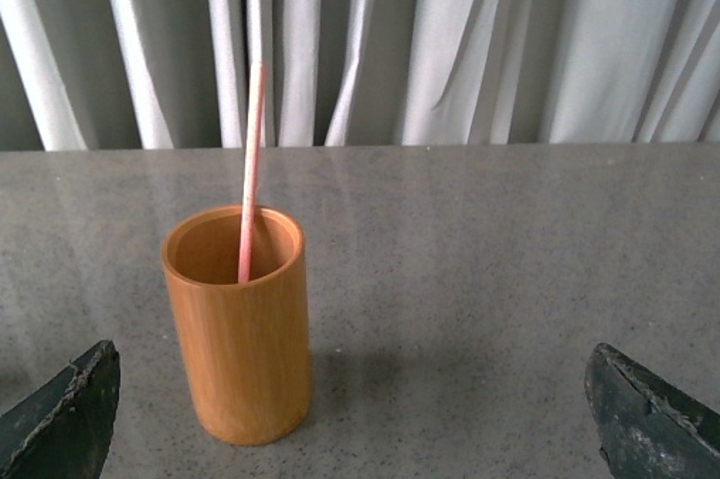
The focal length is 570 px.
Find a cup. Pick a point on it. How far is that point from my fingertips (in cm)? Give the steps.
Where the fingertips would meet: at (350, 358), depth ~ 10.0 cm
Cup: at (241, 332), depth ~ 30.1 cm
Ahead = object depth - fingertip depth = 30.1 - 10.0 = 20.1 cm
Right of the fingertips ~ -4.2 cm
Down from the fingertips ~ 3.1 cm
Distance = sqrt(ahead**2 + right**2 + down**2) = sqrt(20.1**2 + (-4.2)**2 + 3.1**2) = 20.8 cm
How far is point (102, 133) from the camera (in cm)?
73.3
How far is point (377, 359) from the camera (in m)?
0.41
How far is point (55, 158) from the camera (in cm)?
70.2
